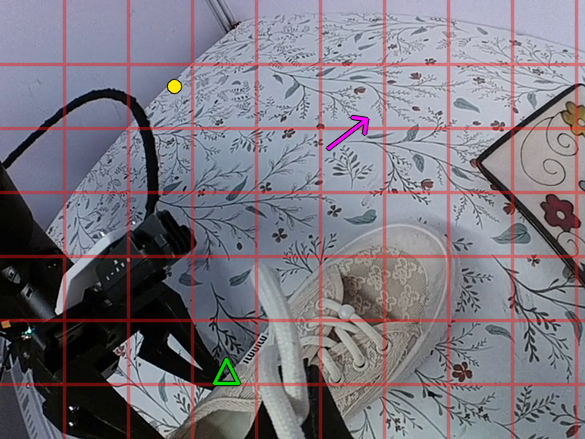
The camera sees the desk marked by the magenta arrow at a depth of 32.8 cm.
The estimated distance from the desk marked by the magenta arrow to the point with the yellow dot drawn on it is 44.4 cm.
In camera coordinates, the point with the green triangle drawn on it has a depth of 23.3 cm.
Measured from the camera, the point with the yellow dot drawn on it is 57.7 cm away.
